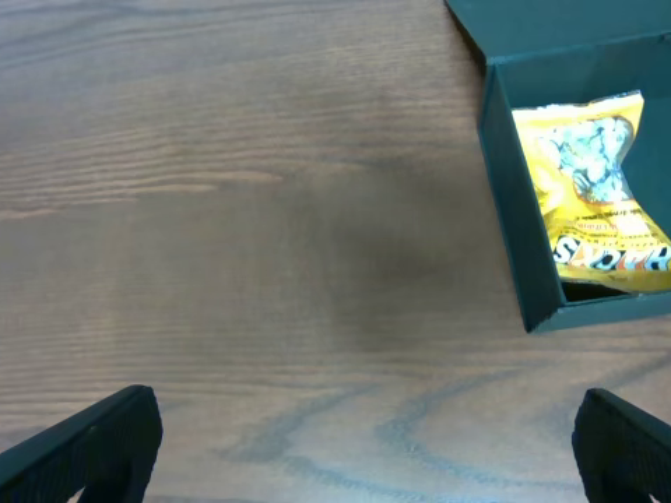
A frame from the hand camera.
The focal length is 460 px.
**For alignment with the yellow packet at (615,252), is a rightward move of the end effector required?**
yep

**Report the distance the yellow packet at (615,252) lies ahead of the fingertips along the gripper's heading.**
approximately 20.3 cm

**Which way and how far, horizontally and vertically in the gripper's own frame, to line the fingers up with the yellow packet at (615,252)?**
right 17.1 cm, down 6.2 cm

